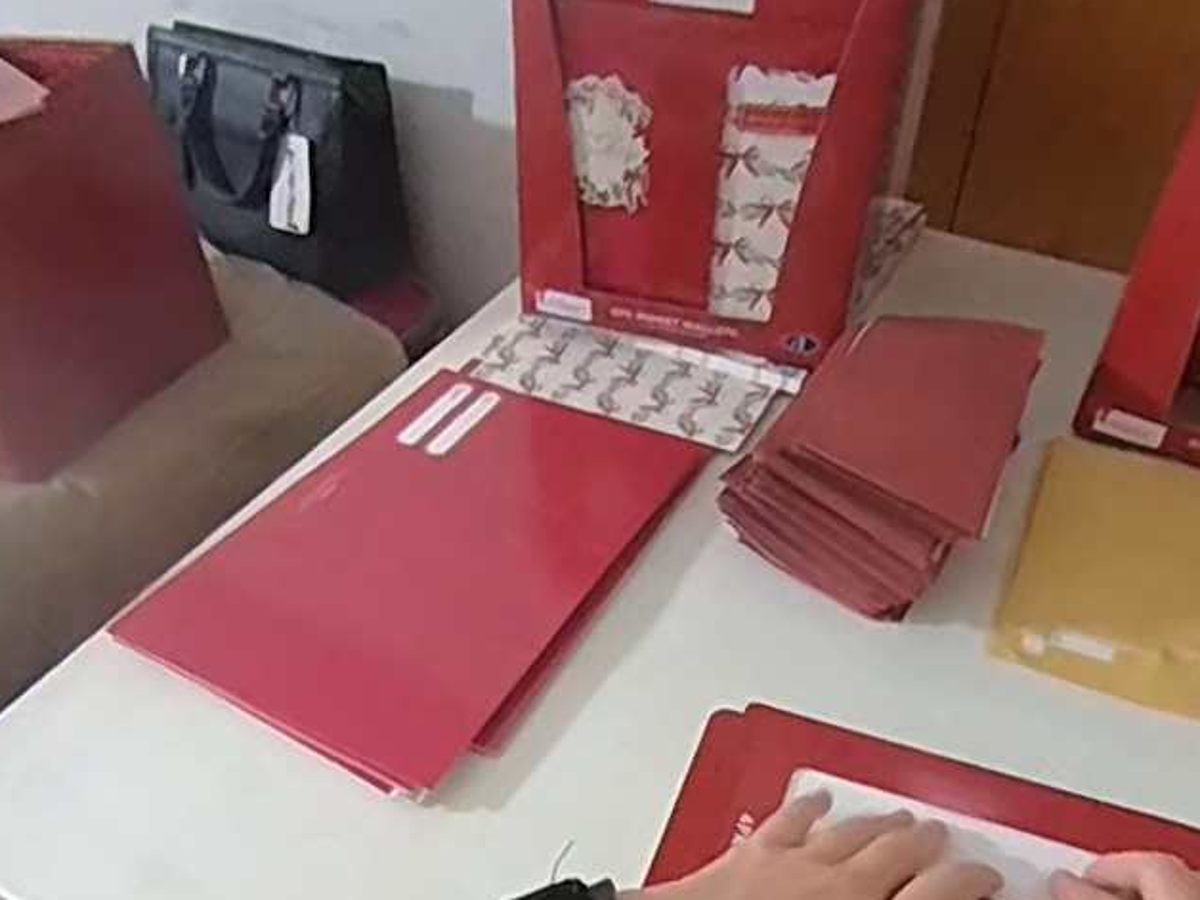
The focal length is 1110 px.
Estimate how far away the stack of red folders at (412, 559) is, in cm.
56.8
